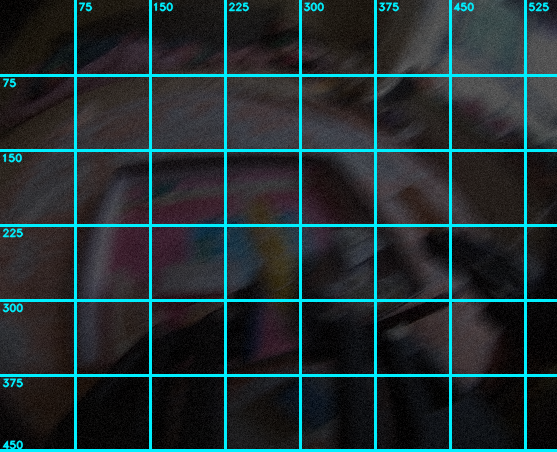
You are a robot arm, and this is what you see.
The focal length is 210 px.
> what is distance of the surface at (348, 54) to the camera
Around 122.8cm.
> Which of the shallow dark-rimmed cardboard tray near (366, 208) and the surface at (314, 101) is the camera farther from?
The surface at (314, 101).
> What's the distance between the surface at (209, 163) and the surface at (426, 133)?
Around 177.4cm.
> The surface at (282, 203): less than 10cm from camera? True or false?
False.
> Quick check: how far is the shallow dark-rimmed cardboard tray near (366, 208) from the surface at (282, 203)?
Around 10.4cm.
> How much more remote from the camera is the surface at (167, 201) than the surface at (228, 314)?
Around 15.4cm.
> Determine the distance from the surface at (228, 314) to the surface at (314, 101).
Around 73.4cm.
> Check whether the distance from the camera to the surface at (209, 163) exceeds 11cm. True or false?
True.
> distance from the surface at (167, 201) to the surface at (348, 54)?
Around 176.2cm.
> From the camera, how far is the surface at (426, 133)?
Around 130.6cm.
